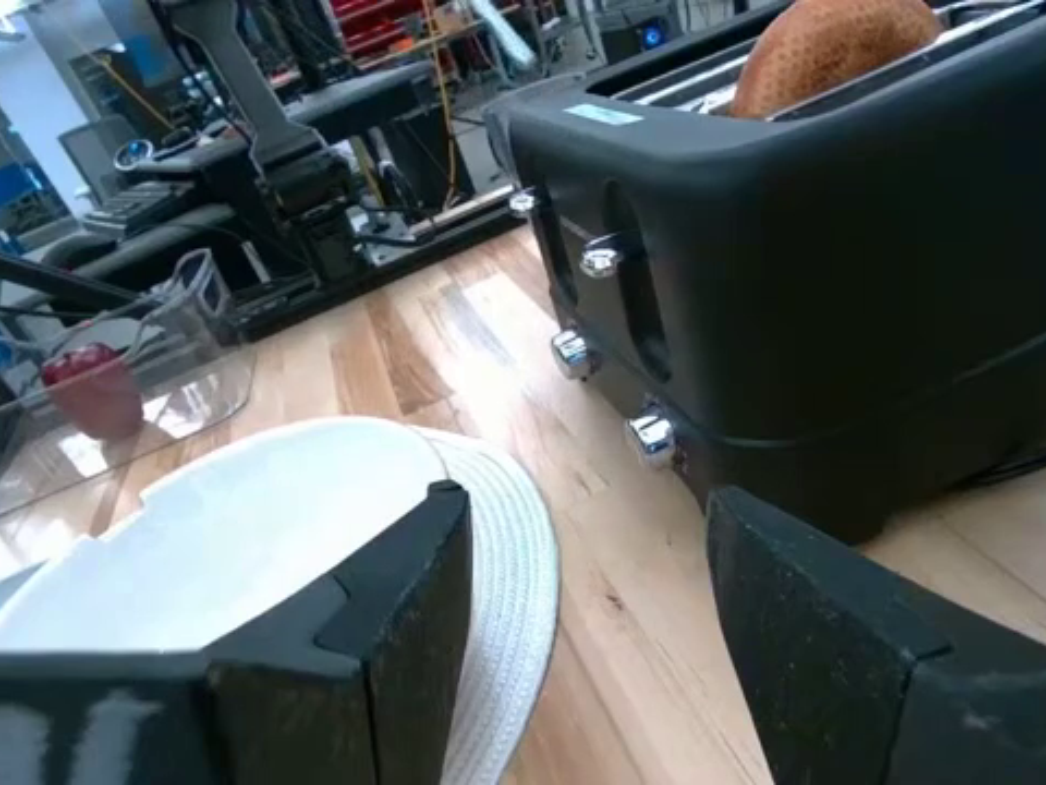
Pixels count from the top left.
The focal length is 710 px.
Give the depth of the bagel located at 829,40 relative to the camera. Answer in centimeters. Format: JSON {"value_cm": 28.2}
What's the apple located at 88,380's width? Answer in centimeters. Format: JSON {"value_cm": 6.3}
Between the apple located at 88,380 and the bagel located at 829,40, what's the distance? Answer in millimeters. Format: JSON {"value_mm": 573}
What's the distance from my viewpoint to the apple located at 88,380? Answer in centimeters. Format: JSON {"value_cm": 57.2}
